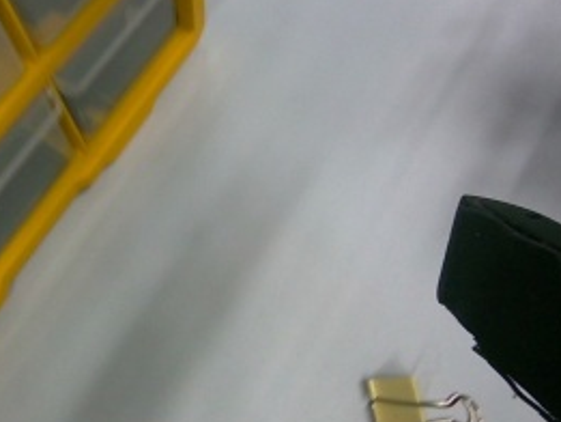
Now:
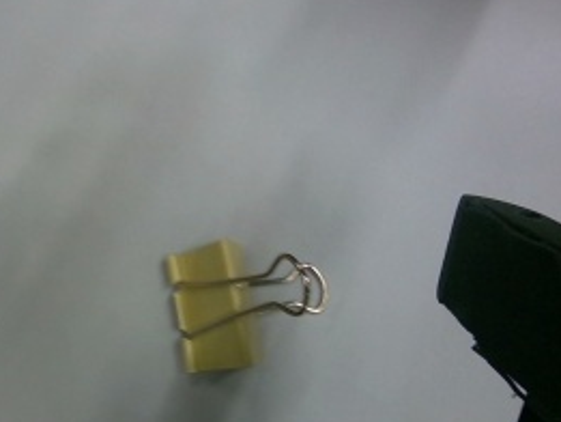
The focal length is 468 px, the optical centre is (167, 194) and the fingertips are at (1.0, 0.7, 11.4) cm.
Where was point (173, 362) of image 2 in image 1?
out of view
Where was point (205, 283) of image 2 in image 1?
[397, 401]
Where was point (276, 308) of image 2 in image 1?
out of view
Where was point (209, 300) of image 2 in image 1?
[400, 412]
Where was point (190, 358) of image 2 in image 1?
out of view
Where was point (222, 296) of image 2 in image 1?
[411, 412]
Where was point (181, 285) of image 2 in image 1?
[378, 399]
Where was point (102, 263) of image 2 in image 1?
[320, 377]
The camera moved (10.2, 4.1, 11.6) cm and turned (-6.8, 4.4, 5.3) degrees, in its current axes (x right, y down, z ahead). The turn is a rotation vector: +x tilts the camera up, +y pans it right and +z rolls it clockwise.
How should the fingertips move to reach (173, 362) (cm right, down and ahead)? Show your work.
Match in image 1: out of view, so can't triangulate
Depth by eye ≈ 17.0 cm
Right of the camera = (x − centre x) × depth / focal length = (173 − 167) × 17.0 / 468 = 0.2 cm
Down from the camera = (y − centre y) × depth / focal length = (362 − 194) × 17.0 / 468 = 6.1 cm
From the fingertips = (right, down, depth) − fingertips = (0.2, 6.1, 17.0) − (1.0, 0.7, 11.4) = (-0.8, 5.4, 5.6) cm
Between the fingers? no
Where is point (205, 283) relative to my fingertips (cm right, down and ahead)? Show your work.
Match in image 1: (397, 401)
Lens distortion: small
Corrected for the turn = (397, 401) rotated by (6.8, -4.4, -5.3) degrees = (360, 313)
Shift in x = 360 − 205 = 155 px
Pixels from centre = 360 − 167 = 193 px
Depth = (focal length × move right − pixels from centre × move ahead) / shift = (468 × 10.2 − 193 × 11.6) / 155 = (4773.6 − 2238.8) / 155 = 2534.8 / 155 = 16.4 cm
Right of the camera = (x − centre x) × depth / focal length = (205 − 167) × 16.4 / 468 = 1.3 cm
Down from the camera = (y − centre y) × depth / focal length = (283 − 194) × 16.4 / 468 = 3.1 cm
From the fingertips = (right, down, depth) − fingertips = (1.3, 3.1, 16.4) − (1.0, 0.7, 11.4) = (0.3, 2.4, 5.0) cm
Between the fingers? no
